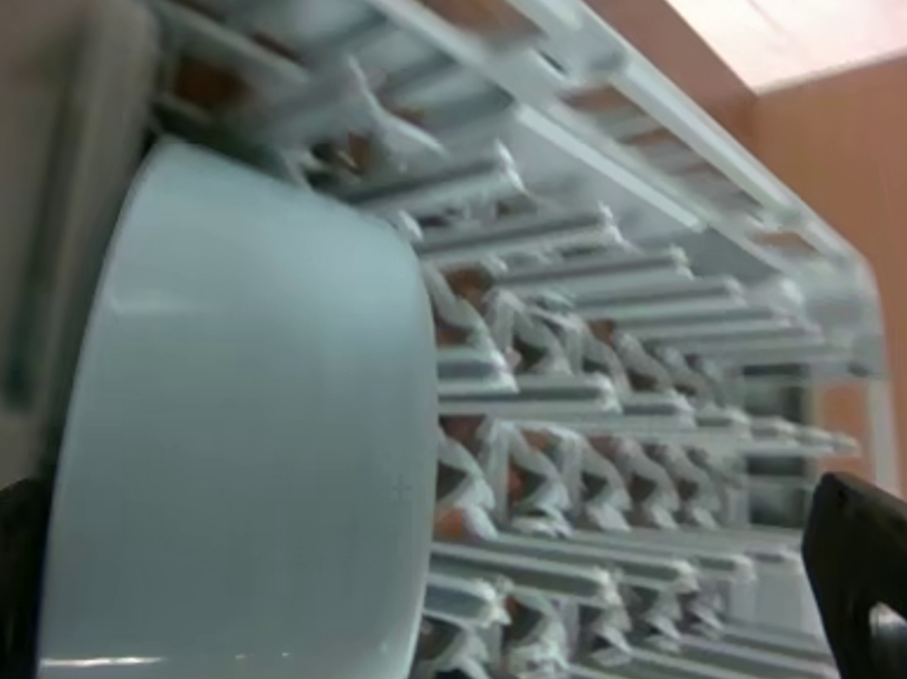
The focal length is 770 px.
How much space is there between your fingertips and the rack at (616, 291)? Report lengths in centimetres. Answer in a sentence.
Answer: The rack at (616, 291) sits 27.5 cm from the gripper's fingertips.
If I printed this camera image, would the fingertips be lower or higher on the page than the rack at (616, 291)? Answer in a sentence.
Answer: In the camera image, the fingertips appear lower than the rack at (616, 291).
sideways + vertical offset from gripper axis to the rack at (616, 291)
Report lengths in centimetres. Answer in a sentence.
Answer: Aligning the claw with the rack at (616, 291) in the tool frame takes 9.0 cm right and 8.7 cm down.
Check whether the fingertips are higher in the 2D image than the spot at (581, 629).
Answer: Yes.
